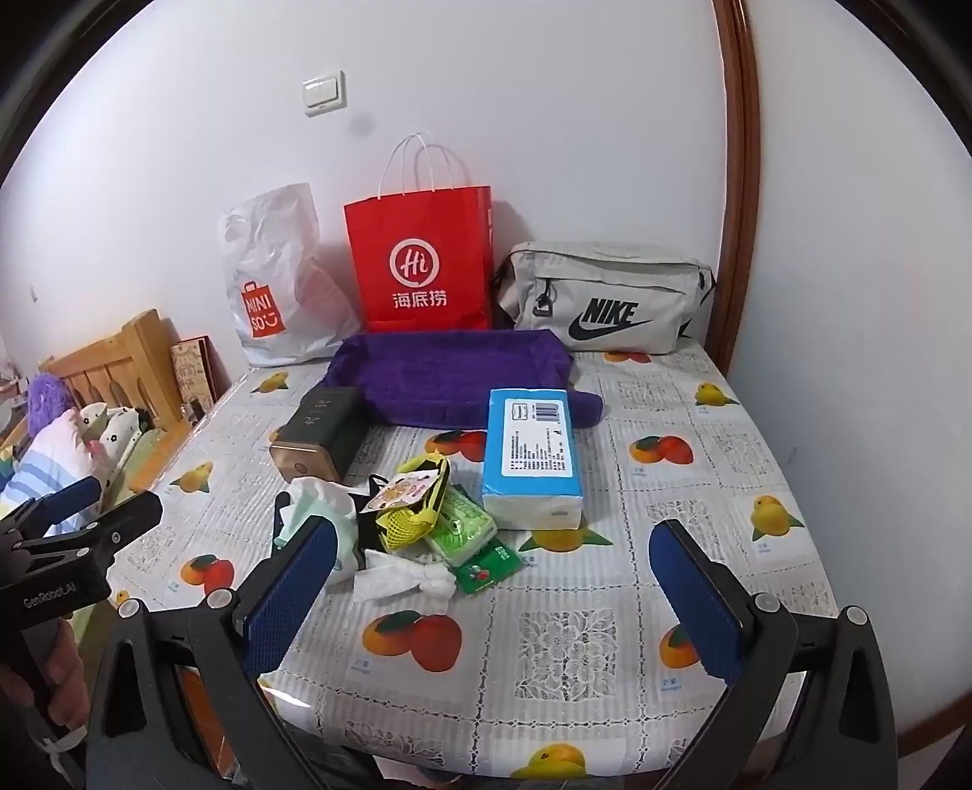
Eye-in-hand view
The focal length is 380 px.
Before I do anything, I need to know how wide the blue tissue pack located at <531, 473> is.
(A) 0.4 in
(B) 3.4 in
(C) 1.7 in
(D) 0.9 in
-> B
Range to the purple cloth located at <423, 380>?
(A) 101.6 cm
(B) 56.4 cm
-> B
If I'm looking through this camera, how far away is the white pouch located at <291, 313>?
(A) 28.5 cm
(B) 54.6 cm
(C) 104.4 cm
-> B
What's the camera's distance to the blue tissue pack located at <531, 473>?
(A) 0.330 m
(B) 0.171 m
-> A
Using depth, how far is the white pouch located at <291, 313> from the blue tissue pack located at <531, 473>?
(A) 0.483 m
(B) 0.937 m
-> A
